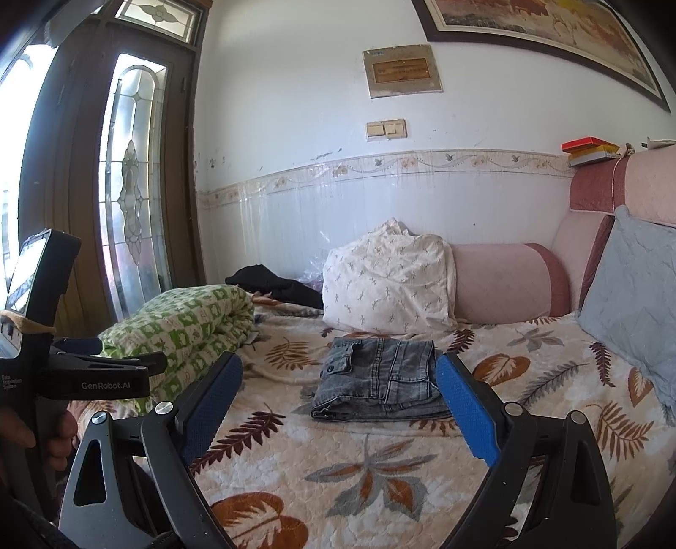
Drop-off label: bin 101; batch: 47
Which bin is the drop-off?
The drop-off is bin 101.
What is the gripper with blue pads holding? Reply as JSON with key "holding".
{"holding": null}
Depth check: is the folded pants at column 380, row 380 in front of point column 197, row 320 from the camera's point of view?
yes
Compare the depth of point column 184, row 248 and point column 439, row 414; which is closer to the camera?
The closer one is point column 439, row 414.
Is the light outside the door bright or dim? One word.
Bright
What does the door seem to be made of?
Dark wood and decorative glass
